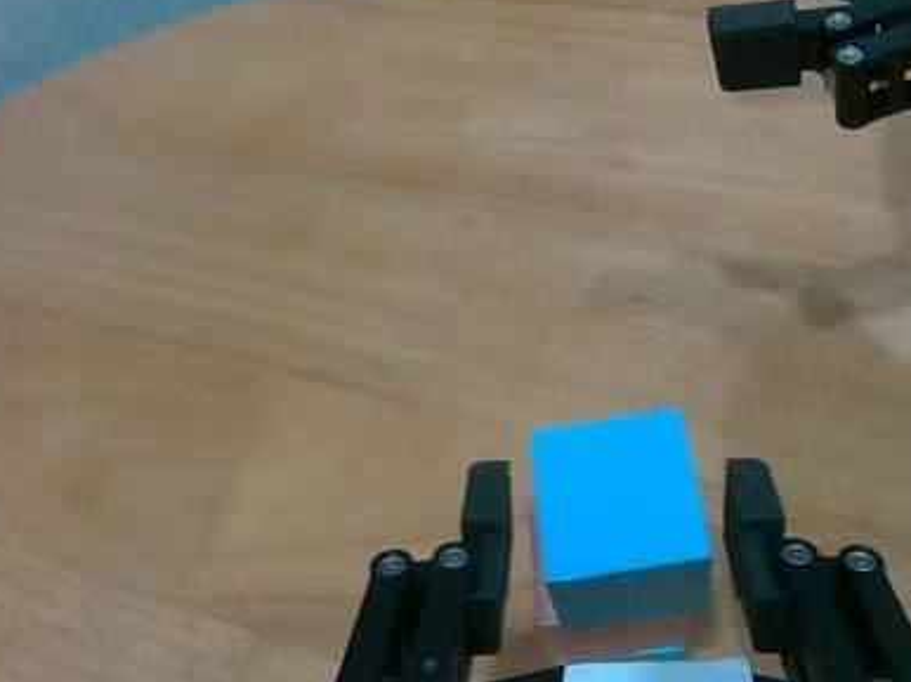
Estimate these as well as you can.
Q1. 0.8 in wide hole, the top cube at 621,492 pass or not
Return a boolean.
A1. False

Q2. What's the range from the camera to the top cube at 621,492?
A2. Approximately 0.168 m

